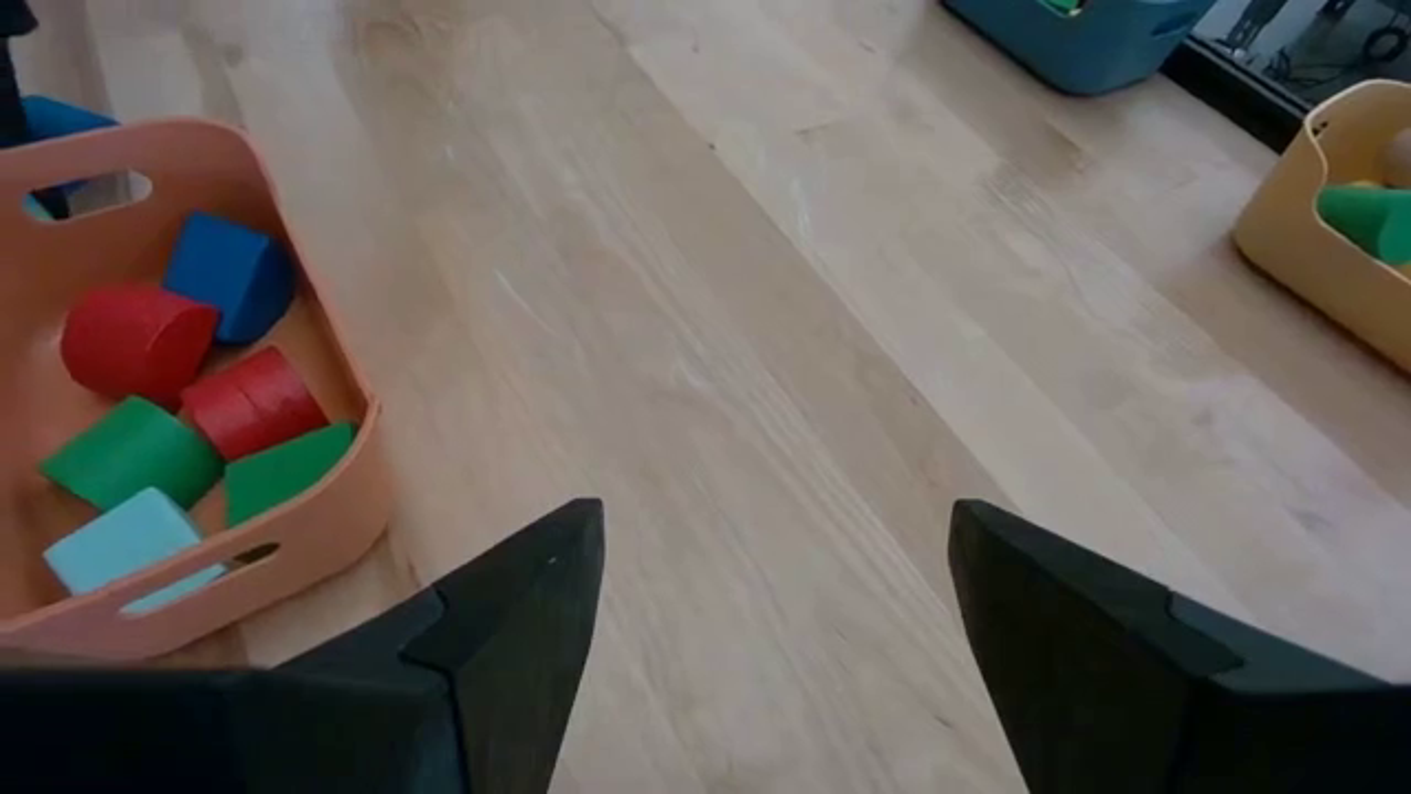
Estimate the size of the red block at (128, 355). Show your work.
Actual size ≈ 3.7 cm
Edges: (112, 398), (156, 285)
Apparent size = sqrt((156 - 112)^2 + (398 - 285)^2) = 121 px
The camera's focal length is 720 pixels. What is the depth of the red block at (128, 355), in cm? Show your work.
Depth = focal length * actual size / apparent size = 720 * 3.7 / 121 = 22.0 cm
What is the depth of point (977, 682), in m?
0.21
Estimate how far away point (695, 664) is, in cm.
20.8
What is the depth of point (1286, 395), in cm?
29.7
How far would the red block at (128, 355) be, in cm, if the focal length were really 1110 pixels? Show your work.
Depth = focal length * actual size / apparent size = 1110 * 3.7 / 121 = 33.9 cm
